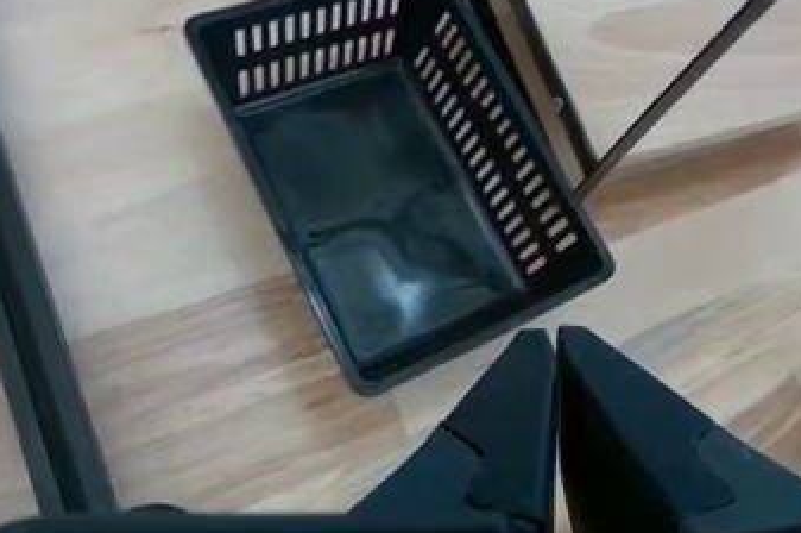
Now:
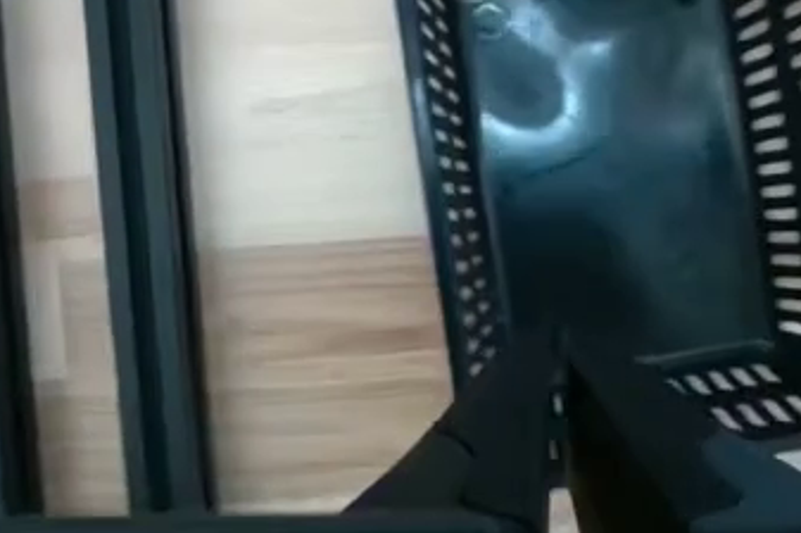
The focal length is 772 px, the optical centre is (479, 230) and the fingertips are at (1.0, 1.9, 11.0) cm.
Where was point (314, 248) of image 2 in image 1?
[164, 316]
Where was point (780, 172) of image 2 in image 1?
[489, 170]
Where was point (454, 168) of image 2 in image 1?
[278, 225]
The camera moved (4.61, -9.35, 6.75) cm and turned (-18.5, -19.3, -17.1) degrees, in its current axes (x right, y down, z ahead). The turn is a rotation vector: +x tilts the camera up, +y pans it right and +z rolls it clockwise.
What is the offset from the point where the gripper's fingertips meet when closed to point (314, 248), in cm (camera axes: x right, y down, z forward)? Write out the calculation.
Same point in image 1: (164, 316)
Lens distortion: small
Without the rotation = (164, 316) rotated by (18.5, 19.3, 17.1) degrees = (459, 13)
Disparity in y = 13 - 248 = -235 px
Pixels from centre = 13 - 230 = -217 px
Depth = (focal length · move down - pixels from centre · move ahead) / disparity = (772 · (-9.35) - (-217) · 6.75) / (-235) = (-7218.2 - (-1464.75)) / (-235) = -5753.45 / (-235) = 24.5 cm
Right of the camera = (x - centre x) · depth / focal length = (314 - 479) · 24.5 / 772 = -5.2 cm
Down from the camera = (y - centre y) · depth / focal length = (248 - 230) · 24.5 / 772 = 0.6 cm
Offset = (right, down, depth) - fingertips = (-5.2, 0.6, 24.5) - (1.0, 1.9, 11.0) = (-6.2, -1.3, 13.5) cm
Between the fingers? no
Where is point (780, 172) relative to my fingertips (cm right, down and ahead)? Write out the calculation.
Same point in image 1: (489, 170)
Lens distortion: small
Without the rotation = (489, 170) rotated by (18.5, 19.3, 17.1) degrees = (834, -60)
Disparity in y = -60 - 172 = -232 px
Pixels from centre = -60 - 230 = -290 px
Depth = (focal length · move down - pixels from centre · move ahead) / disparity = (772 · (-9.35) - (-290) · 6.75) / (-232) = (-7218.2 - (-1957.5)) / (-232) = -5260.7 / (-232) = 22.7 cm
Right of the camera = (x - centre x) · depth / focal length = (780 - 479) · 22.7 / 772 = 8.9 cm
Down from the camera = (y - centre y) · depth / focal length = (172 - 230) · 22.7 / 772 = -1.7 cm
Offset = (right, down, depth) - fingertips = (8.9, -1.7, 22.7) - (1.0, 1.9, 11.0) = (7.9, -3.6, 11.7) cm
Between the fingers? no
